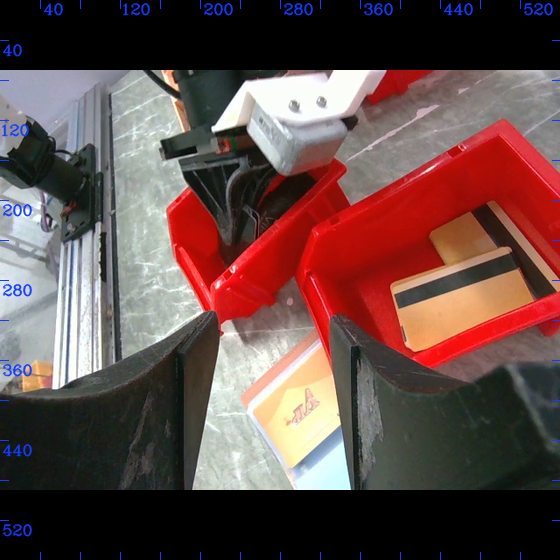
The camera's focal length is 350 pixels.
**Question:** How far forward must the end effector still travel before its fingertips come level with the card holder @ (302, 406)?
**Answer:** 1.2 cm

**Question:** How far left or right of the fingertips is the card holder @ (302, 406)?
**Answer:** right 1.5 cm

